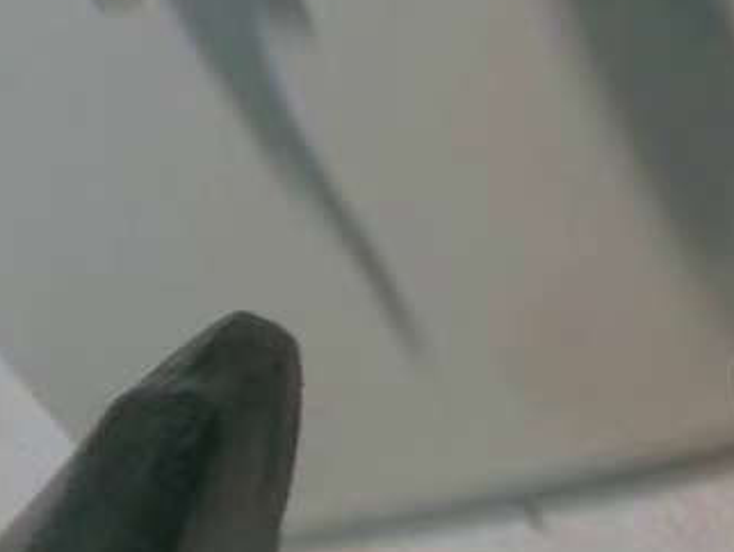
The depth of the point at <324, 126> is 5.1in.
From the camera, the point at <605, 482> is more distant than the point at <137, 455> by 2.6in.
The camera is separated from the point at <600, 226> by 4.4in.
